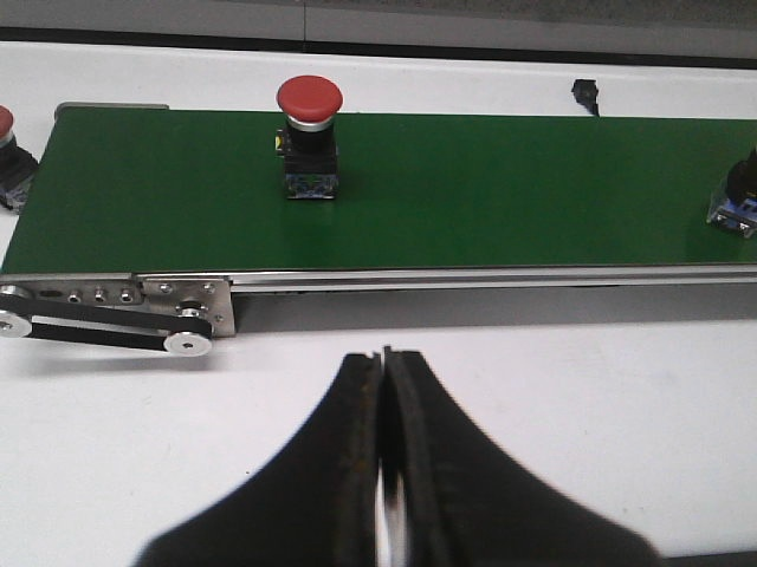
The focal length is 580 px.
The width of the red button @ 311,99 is 4 centimeters.
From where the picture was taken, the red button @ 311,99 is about 33 centimeters away.
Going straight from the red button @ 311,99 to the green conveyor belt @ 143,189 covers 13 centimeters.
